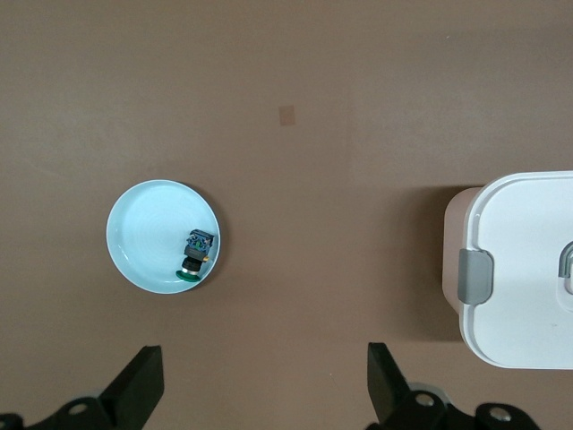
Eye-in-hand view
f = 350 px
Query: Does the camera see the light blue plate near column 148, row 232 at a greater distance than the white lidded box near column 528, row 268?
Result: yes
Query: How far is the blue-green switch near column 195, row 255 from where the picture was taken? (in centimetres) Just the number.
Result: 54.1
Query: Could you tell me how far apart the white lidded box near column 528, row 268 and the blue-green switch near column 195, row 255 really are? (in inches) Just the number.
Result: 17.6
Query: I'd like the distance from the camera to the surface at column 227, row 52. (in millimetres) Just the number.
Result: 530
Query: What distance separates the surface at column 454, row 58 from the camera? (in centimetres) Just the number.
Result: 51.8
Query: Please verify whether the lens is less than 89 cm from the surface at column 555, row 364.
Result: yes
